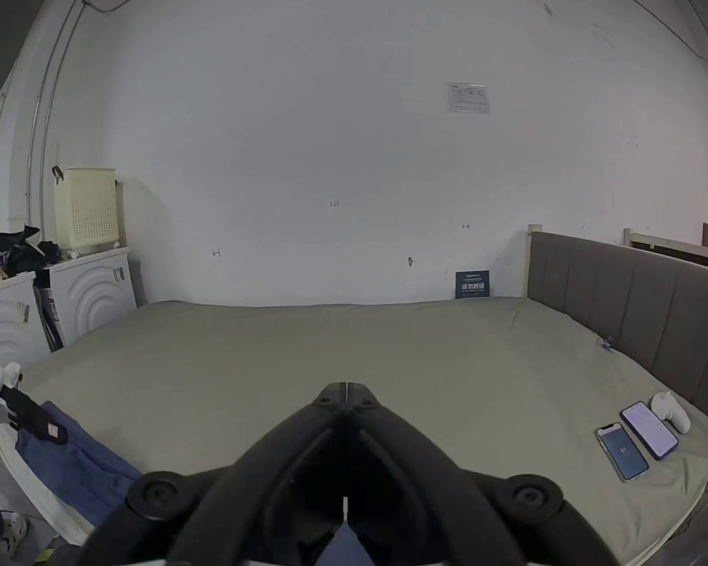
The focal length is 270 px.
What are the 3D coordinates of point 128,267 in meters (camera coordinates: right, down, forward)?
(-1.286, -0.071, 1.181)

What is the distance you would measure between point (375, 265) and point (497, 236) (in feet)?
1.982

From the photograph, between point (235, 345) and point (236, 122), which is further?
point (236, 122)

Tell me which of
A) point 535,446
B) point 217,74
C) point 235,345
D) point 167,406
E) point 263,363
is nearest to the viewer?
point 535,446

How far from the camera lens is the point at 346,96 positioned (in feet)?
3.410

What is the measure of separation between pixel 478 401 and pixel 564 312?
0.593 metres

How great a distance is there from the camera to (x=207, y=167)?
3.784 ft

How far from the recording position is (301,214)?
1186mm

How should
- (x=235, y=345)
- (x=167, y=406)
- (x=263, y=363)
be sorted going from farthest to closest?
(x=235, y=345)
(x=263, y=363)
(x=167, y=406)

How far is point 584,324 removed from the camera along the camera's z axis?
666 millimetres

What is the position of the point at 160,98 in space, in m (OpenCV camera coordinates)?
(-1.147, -1.075, 1.057)

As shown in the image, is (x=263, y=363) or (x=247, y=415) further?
(x=263, y=363)

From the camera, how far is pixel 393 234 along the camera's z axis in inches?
46.55

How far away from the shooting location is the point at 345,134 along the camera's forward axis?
3.568ft

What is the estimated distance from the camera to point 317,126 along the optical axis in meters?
1.082

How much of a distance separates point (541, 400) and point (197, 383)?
2.730ft

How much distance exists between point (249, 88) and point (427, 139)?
0.915m

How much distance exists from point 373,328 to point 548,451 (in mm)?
685

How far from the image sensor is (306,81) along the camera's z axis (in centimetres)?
102.6

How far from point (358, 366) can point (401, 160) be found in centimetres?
88.9

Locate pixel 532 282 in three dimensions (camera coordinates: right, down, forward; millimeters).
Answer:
(806, 5, 1049)

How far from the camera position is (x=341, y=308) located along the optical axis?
46.29 inches

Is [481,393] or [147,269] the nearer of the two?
[481,393]
